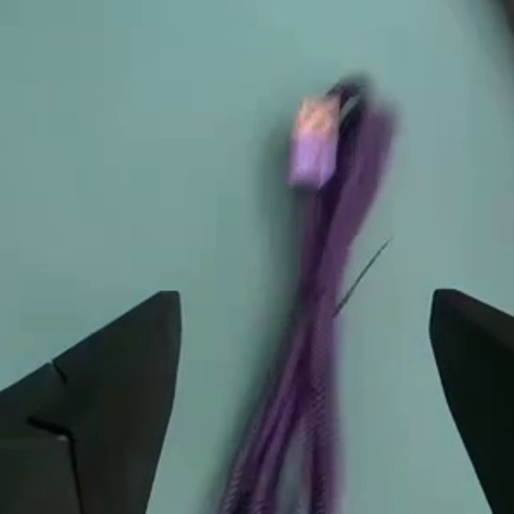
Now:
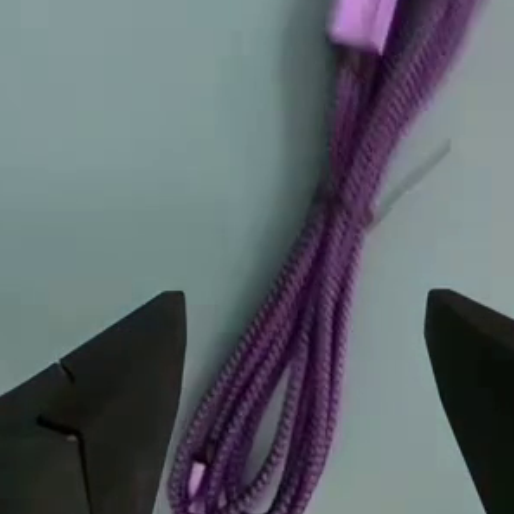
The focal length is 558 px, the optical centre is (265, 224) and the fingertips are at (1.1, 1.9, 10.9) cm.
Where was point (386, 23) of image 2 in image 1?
[331, 163]
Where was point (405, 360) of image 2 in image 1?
[389, 422]
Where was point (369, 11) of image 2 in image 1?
[318, 156]
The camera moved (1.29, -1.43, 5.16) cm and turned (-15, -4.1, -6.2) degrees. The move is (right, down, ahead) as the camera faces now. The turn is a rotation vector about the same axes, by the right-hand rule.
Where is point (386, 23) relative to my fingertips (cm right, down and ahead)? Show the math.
Same point in image 1: (331, 163)
Lens distortion: too large to triangulate
Estimated depth: about 14.1 cm
Right of the camera = (x - centre x) * depth / focal length = (386 - 265) * 14.1 / 558 = 3.1 cm
Down from the camera = (y - centre y) * depth / focal length = (23 - 224) * 14.1 / 558 = -5.1 cm
Offset = (right, down, depth) - fingertips = (3.1, -5.1, 14.1) - (1.1, 1.9, 10.9) = (2.0, -7.0, 3.2) cm
Between the fingers? no
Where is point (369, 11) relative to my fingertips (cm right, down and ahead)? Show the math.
Same point in image 1: (318, 156)
Lens distortion: too large to triangulate
Estimated depth: about 14.0 cm
Right of the camera = (x - centre x) * depth / focal length = (369 - 265) * 14.0 / 558 = 2.6 cm
Down from the camera = (y - centre y) * depth / focal length = (11 - 224) * 14.0 / 558 = -5.3 cm
Offset = (right, down, depth) - fingertips = (2.6, -5.3, 14.0) - (1.1, 1.9, 10.9) = (1.5, -7.2, 3.1) cm
Between the fingers? no
